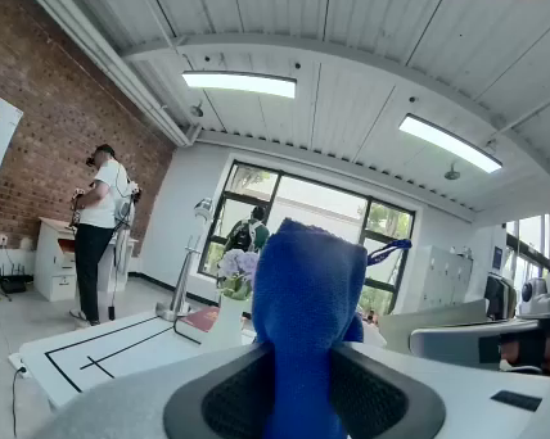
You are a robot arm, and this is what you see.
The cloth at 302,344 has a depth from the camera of 3.2 in.
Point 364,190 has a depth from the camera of 128.1 in.
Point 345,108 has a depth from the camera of 84.6 in.
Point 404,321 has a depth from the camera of 74.5 in.
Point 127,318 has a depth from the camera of 18.9 in.
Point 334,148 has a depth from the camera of 117.7 in.
